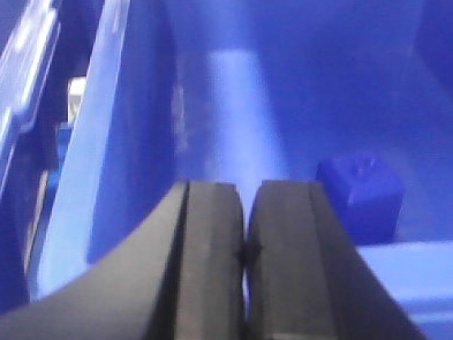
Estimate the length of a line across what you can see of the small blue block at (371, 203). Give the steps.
Actual span ≈ 7.0 cm
Edges: (345, 155), (392, 240)
Span in the image = √((392 - 345)² + (240 - 155)²) = 97 px
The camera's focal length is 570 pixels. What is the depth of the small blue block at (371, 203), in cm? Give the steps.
Distance = focal length · actual span / span in the image = 570 · 7.0 / 97 = 41.1 cm
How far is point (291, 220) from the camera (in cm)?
10.6
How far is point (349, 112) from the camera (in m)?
0.584
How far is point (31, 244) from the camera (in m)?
0.323
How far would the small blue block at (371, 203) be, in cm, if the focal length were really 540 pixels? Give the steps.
Distance = focal length · actual span / span in the image = 540 · 7.0 / 97 = 39.0 cm
